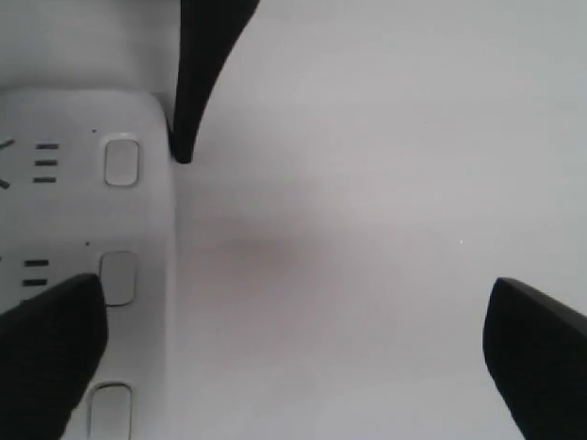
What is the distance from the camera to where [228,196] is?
0.659 ft

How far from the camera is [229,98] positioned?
0.699ft

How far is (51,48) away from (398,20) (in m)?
0.168

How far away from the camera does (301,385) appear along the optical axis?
0.185 meters

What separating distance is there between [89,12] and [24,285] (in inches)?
5.17

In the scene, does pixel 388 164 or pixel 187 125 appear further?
pixel 388 164

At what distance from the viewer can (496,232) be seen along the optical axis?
0.216 meters

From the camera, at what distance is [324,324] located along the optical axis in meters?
0.193

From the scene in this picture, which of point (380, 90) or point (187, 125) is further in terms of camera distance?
point (380, 90)

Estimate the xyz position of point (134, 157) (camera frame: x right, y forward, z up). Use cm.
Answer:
(-5.9, 17.0, 2.3)

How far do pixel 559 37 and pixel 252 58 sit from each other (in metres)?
0.169

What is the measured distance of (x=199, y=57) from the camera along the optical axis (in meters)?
0.154

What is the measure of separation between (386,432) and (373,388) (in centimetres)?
1.6

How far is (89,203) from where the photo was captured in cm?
16.3

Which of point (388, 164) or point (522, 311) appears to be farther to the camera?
point (388, 164)

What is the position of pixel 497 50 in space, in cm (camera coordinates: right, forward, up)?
(10.7, 24.4, 8.9)

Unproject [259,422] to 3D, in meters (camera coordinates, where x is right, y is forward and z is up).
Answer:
(-0.013, 0.180, -0.076)

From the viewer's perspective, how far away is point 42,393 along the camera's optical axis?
0.095 metres

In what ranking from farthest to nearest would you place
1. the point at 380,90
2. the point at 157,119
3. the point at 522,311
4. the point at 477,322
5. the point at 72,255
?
the point at 380,90 → the point at 477,322 → the point at 157,119 → the point at 72,255 → the point at 522,311

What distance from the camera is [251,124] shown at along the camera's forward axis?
211 millimetres

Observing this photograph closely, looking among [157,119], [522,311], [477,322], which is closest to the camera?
[522,311]

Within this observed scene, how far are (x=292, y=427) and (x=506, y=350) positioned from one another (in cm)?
9.8
